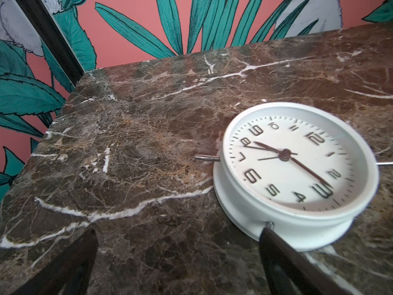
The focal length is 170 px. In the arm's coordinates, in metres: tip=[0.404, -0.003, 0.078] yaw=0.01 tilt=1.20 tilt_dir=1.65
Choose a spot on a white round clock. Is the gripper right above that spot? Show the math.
White round clock: pixel (295, 166)
Spot straight below the gripper: (188, 259)
Offset right in the image ≈ 0.091 m
Offset up in the image ≈ 0.047 m
Image right, in the arm's axes = (cos(yaw), sin(yaw)) = (cos(0.01), sin(0.01)) = (1.000, 0.010)
Image up, in the arm's axes = (-sin(yaw), cos(yaw)) = (-0.010, 1.000)
Move = offset right · image right + offset up · image up = 0.091 · (1.000, 0.010) + 0.047 · (-0.010, 1.000) = (0.091, 0.048) m
New position = tip + move = (0.404, -0.003) + (0.091, 0.048) = (0.495, 0.045) m
Length of the move = √(0.091² + 0.048²) = 0.103 m
Lined up (within 0.02 m)? 0.103 ≥ 0.02, so no
